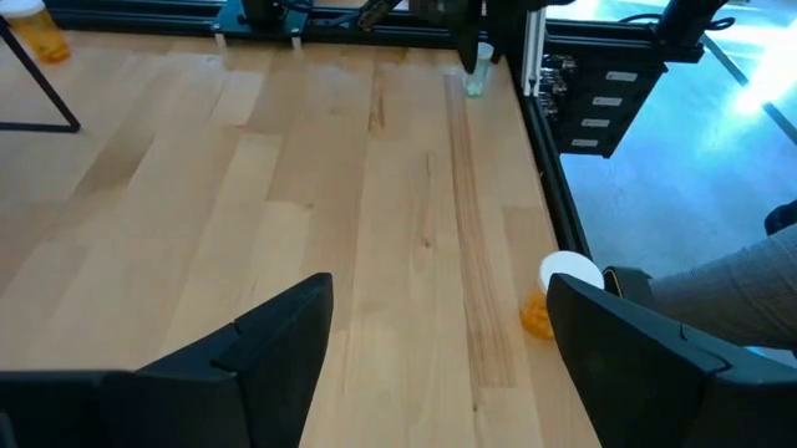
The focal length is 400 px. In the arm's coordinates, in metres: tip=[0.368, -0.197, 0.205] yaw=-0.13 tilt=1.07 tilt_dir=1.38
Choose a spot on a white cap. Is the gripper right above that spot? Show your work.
White cap: at (565, 261)
Going straight down, the gripper lands: below the image
Offset right in the image ≈ 0.123 m
Offset up in the image ≈ 0.116 m
Image right, in the arm's axes = (cos(yaw), sin(yaw)) = (cos(-0.13), sin(-0.13)) = (0.992, -0.130)
Image up, in the arm's axes = (-sin(yaw), cos(yaw)) = (0.130, 0.992)
Move = offset right × image right + offset up × image up = 0.123 × (0.992, -0.130) + 0.116 × (0.130, 0.992) = (0.137, 0.099) m
New position = tip + move = (0.368, -0.197) + (0.137, 0.099) = (0.505, -0.098) m
Length of the move = √(0.137² + 0.099²) = 0.169 m
Lined up (within 0.02 m)? 0.169 ≥ 0.02, so no
